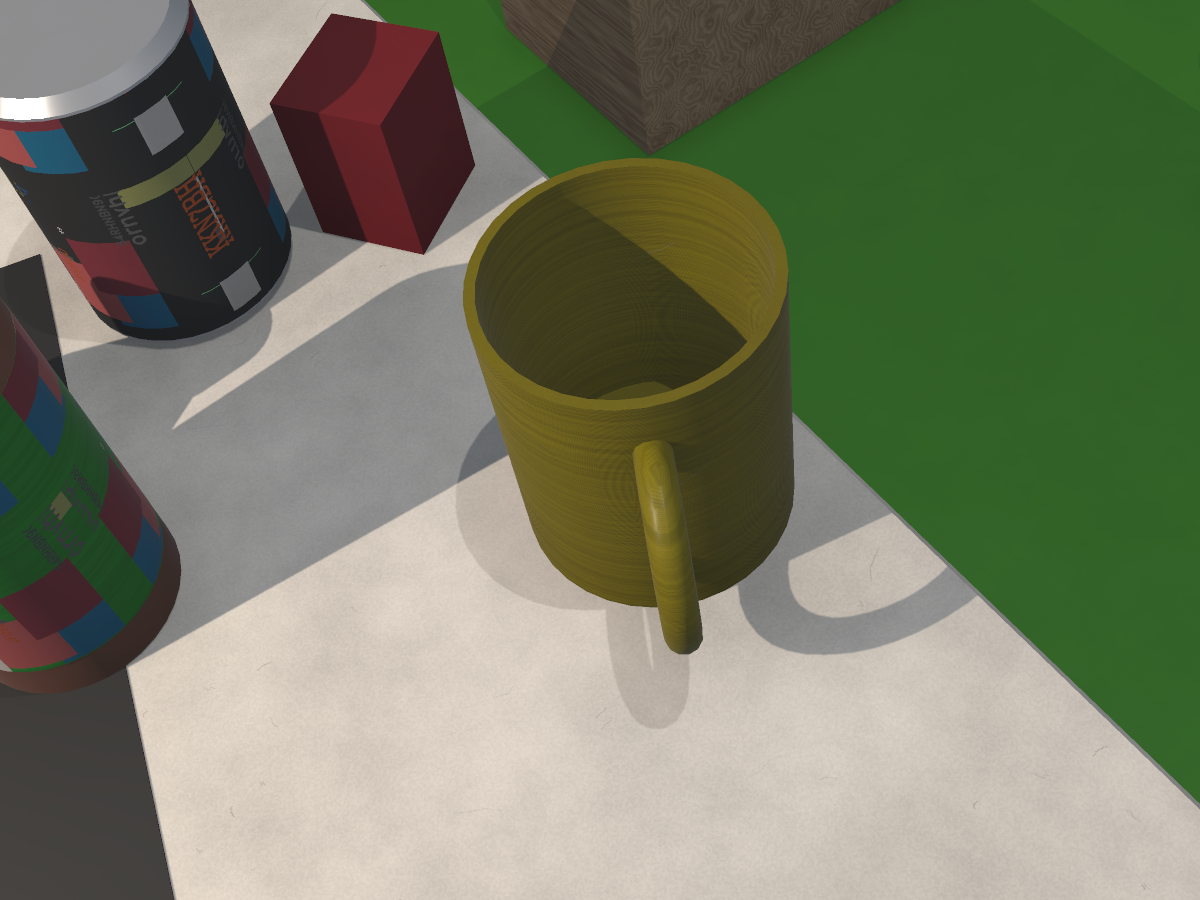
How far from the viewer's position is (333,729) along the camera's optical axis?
1.350 feet

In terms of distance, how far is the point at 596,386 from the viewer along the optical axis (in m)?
0.454

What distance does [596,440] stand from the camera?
350 millimetres

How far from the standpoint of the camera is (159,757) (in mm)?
413

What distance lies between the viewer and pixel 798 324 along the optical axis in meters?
1.458

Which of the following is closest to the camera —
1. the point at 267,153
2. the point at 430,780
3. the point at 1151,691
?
the point at 430,780

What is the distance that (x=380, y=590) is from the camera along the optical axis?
43.5cm

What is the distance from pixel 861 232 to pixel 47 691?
120.6 centimetres

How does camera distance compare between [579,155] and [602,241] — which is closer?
[602,241]

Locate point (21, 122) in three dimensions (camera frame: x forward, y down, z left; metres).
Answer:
(0.411, -0.092, 0.163)

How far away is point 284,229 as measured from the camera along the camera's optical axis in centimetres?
50.4

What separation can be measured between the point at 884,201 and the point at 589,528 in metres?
1.216

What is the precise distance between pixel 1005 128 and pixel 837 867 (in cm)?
133.3

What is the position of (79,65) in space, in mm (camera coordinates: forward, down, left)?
(414, -109, 147)

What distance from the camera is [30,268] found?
1.727 feet

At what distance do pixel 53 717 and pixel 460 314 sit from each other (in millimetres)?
179

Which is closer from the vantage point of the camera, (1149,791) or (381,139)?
(1149,791)

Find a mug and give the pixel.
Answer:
[632, 325]
